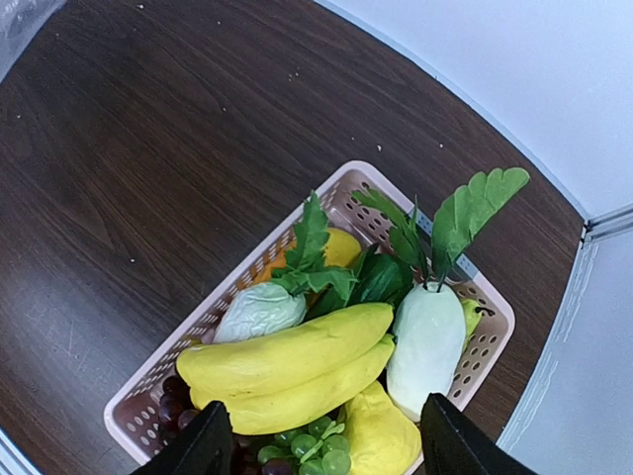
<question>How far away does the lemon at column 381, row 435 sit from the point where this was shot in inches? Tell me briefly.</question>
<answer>The depth is 7.9 inches.</answer>
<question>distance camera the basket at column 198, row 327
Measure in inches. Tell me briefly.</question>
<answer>It's roughly 8.8 inches from the lens.</answer>
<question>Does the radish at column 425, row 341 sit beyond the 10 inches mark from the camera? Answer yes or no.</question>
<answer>No.</answer>
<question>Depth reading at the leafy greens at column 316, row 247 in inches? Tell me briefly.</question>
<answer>8.3 inches, roughly.</answer>
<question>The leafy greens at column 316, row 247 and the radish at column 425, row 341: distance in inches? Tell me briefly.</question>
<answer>Straight line: 3.9 inches.</answer>
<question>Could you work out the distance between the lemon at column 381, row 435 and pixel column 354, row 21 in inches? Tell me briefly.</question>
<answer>Close to 20.5 inches.</answer>
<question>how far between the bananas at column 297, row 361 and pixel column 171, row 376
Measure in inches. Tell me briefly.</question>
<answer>Somewhere around 5.8 inches.</answer>
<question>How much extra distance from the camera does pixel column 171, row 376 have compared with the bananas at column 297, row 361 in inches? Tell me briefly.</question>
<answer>Approximately 2.9 inches.</answer>
